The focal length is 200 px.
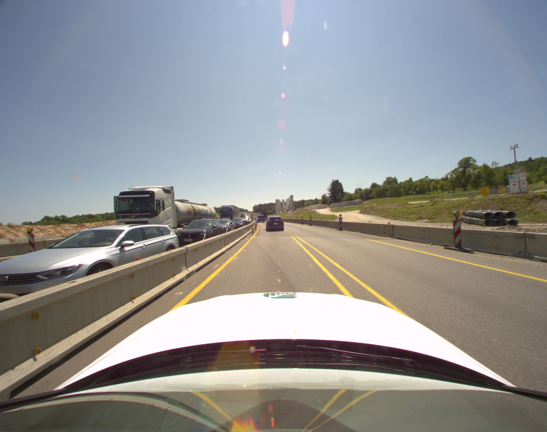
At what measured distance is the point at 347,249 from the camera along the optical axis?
344 inches

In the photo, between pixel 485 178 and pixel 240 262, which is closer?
pixel 240 262

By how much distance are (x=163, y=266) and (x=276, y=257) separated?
4.09 metres

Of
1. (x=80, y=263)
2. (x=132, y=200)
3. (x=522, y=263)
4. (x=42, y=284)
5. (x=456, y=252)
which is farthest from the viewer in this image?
(x=132, y=200)

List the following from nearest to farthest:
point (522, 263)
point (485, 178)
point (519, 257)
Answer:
point (522, 263)
point (519, 257)
point (485, 178)

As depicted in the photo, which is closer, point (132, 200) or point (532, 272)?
point (532, 272)

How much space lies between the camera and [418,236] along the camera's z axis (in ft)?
34.0

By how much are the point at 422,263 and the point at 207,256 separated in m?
6.78

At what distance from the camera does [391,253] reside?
759 cm

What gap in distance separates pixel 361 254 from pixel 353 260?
4.00 feet

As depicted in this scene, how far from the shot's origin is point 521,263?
220 inches

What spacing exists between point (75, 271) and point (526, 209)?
122ft

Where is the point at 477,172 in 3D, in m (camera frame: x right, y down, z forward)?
(71.02, -14.69, 72.71)

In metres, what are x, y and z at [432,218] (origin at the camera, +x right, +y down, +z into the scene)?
(23.23, 0.58, 30.63)

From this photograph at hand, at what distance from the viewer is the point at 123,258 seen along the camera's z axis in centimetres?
501

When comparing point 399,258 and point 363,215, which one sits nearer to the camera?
point 399,258

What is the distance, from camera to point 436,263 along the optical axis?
19.4 feet

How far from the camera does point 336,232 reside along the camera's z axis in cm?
1687

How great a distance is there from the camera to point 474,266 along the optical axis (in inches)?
214

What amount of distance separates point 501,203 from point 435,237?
26.6 m

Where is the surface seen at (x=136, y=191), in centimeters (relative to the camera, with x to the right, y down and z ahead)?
(-871, -140, 1265)

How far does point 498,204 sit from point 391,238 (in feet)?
82.6

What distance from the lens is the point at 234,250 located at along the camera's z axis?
31.7 ft
